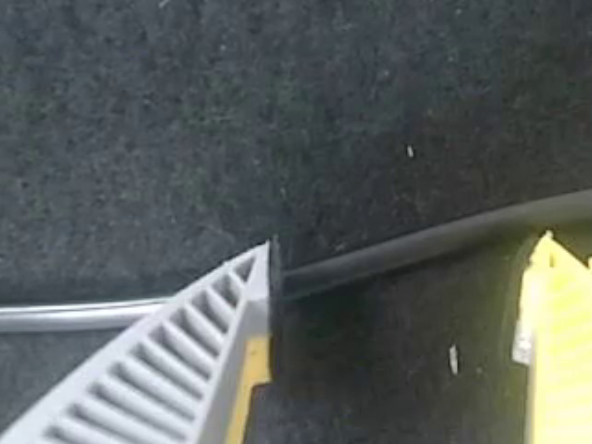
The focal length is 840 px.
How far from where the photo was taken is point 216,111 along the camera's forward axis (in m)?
0.135

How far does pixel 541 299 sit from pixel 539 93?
3.7 centimetres

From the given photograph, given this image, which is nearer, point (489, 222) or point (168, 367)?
point (168, 367)

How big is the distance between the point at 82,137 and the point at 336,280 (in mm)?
47

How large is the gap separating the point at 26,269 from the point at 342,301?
0.050 m

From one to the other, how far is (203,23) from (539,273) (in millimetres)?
65

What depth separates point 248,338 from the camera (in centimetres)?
11.1

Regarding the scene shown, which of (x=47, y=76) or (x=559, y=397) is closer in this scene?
(x=559, y=397)

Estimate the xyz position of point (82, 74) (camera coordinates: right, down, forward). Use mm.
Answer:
(-34, -24, 136)

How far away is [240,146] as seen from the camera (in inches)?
5.30

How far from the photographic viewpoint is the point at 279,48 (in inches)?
5.25

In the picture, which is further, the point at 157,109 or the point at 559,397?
the point at 157,109

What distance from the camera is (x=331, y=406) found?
5.35 inches

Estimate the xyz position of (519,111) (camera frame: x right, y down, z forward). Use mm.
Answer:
(36, -18, 131)

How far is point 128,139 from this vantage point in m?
0.136

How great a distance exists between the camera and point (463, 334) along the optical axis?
5.26 inches

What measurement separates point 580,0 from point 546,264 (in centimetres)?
4.5

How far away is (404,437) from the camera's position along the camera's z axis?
13.5cm

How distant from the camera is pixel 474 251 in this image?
0.133 m

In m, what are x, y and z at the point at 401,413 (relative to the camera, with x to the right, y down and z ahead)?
(0.017, 0.030, 0.135)
